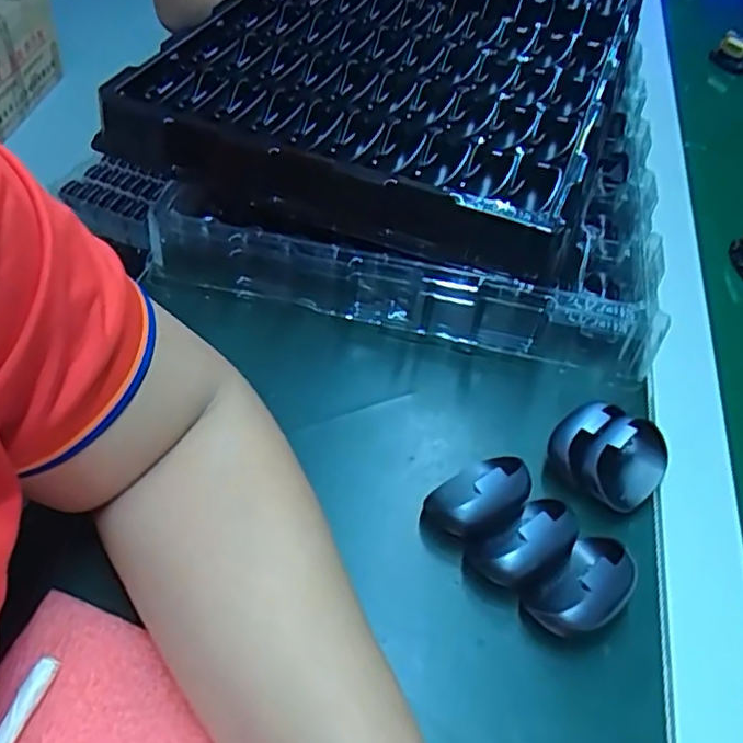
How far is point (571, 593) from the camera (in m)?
0.313
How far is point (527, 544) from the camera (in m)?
0.328
